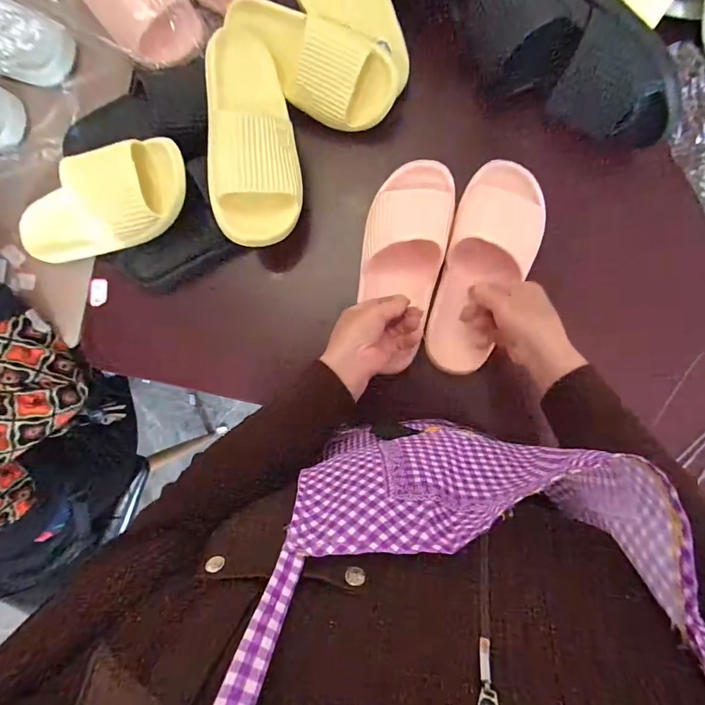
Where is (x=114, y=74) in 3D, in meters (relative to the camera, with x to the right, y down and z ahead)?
(-0.329, -0.385, 0.570)

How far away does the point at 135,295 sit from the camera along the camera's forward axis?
1.924ft

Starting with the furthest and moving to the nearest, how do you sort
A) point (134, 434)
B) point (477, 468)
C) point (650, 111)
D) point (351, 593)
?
1. point (134, 434)
2. point (650, 111)
3. point (477, 468)
4. point (351, 593)

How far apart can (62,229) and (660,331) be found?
0.756 m

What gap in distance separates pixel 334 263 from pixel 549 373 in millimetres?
377

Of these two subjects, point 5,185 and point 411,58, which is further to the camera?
point 5,185

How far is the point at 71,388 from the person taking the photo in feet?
1.890

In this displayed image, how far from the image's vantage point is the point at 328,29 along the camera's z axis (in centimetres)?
46.7

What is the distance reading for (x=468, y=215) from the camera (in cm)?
50.7

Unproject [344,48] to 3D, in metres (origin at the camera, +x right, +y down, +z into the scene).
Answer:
(-0.009, -0.340, 0.461)

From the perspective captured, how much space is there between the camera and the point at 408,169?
0.512 metres

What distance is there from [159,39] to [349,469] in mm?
604

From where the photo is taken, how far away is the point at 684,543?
0.589ft

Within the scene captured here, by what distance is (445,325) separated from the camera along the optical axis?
1.640ft

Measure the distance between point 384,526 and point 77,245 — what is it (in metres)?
0.539

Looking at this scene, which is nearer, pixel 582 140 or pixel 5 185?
pixel 582 140

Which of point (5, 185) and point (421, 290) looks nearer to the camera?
point (421, 290)

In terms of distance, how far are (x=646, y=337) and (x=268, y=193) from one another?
1.627 feet

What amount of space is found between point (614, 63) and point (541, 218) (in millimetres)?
164

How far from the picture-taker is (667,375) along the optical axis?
20.05 inches

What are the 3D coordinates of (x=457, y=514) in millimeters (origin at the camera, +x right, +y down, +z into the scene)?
(57, 88, 223)

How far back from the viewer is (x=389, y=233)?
0.498 metres

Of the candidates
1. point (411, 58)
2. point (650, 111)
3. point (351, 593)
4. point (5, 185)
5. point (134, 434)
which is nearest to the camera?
point (351, 593)
